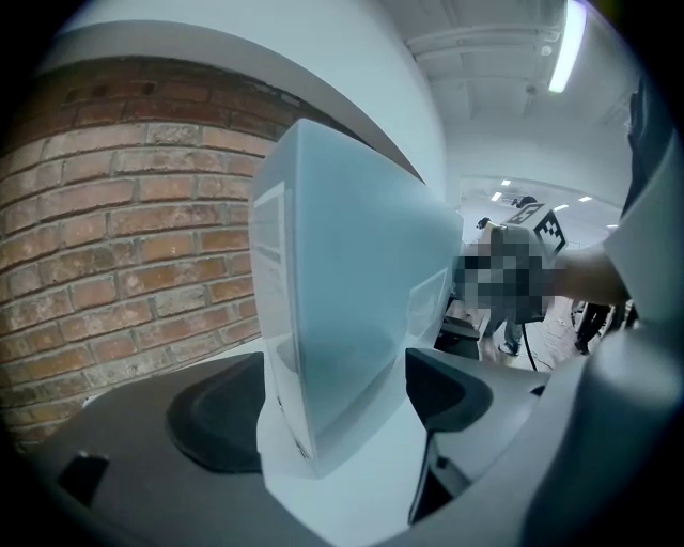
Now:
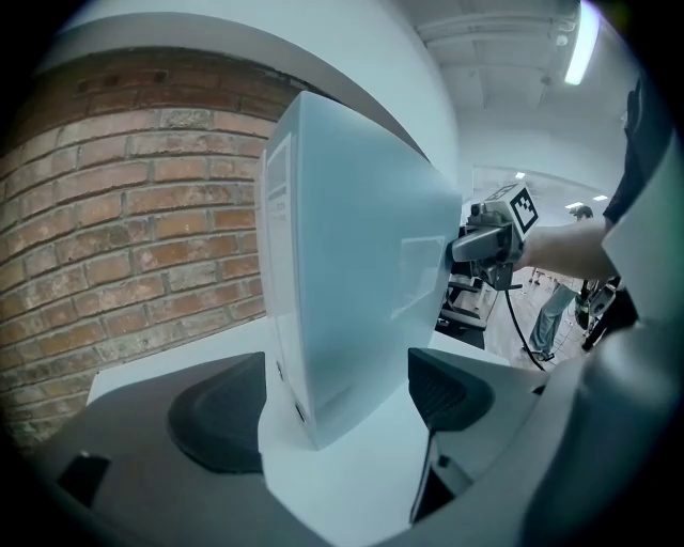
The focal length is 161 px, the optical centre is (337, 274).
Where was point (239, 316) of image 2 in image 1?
[230, 340]
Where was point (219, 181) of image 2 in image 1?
[207, 200]
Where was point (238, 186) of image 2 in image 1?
[227, 206]
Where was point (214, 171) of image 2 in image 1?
[201, 190]
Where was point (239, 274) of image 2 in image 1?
[229, 296]
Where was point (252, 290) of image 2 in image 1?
[243, 312]
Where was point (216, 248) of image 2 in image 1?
[204, 271]
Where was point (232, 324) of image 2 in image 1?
[222, 348]
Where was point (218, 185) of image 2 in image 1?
[206, 205]
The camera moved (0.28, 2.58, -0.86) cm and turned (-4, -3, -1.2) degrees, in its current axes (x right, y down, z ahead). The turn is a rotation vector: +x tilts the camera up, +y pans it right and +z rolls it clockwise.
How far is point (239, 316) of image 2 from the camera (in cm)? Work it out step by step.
In image 1: (230, 340)
Lens distortion: too large to triangulate
Depth ≈ 38.7 cm
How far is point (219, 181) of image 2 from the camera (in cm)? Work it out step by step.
In image 1: (207, 200)
Lens distortion: too large to triangulate
Depth ≈ 27.6 cm
